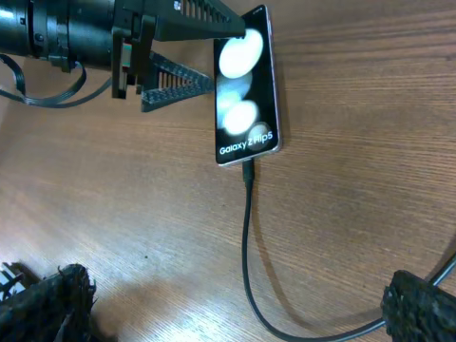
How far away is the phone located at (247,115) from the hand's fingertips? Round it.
22 cm
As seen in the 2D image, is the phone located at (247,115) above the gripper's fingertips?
yes
